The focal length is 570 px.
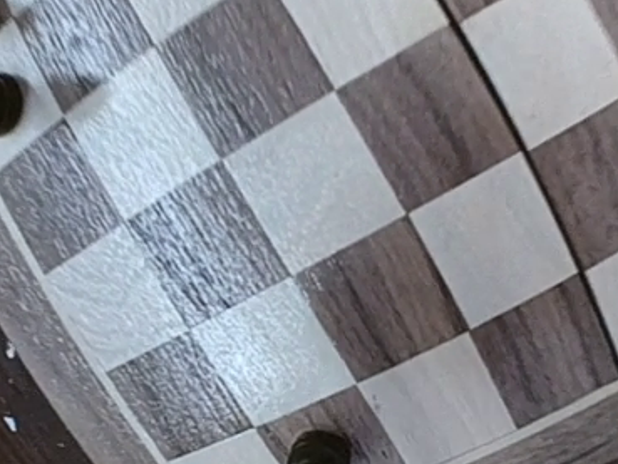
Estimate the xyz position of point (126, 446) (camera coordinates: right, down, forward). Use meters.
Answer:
(-0.051, 0.061, 0.148)

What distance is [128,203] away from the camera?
13.1 centimetres

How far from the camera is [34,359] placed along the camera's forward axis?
0.480 ft

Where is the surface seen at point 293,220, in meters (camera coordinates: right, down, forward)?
(-0.003, -0.003, 0.126)

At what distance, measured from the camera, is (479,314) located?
124mm

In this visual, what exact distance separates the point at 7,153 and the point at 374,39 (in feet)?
0.32

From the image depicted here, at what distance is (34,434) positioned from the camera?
18.5 centimetres

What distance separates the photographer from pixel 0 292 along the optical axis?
14.3 cm

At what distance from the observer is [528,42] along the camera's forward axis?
0.358ft

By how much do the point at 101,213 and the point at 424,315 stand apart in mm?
80

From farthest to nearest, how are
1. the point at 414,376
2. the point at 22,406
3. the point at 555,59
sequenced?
the point at 22,406
the point at 414,376
the point at 555,59

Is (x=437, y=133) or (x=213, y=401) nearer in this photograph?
(x=437, y=133)

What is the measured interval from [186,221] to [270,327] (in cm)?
3.1

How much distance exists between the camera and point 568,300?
4.72 inches

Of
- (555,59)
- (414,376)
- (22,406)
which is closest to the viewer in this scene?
(555,59)

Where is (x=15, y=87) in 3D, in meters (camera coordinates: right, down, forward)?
(-0.074, -0.036, 0.127)

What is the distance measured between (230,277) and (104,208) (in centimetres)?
3.5

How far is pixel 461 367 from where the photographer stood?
127 mm

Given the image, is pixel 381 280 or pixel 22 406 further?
pixel 22 406

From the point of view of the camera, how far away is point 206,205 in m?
0.13

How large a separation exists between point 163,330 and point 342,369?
4.5cm

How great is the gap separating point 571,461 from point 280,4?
0.432ft
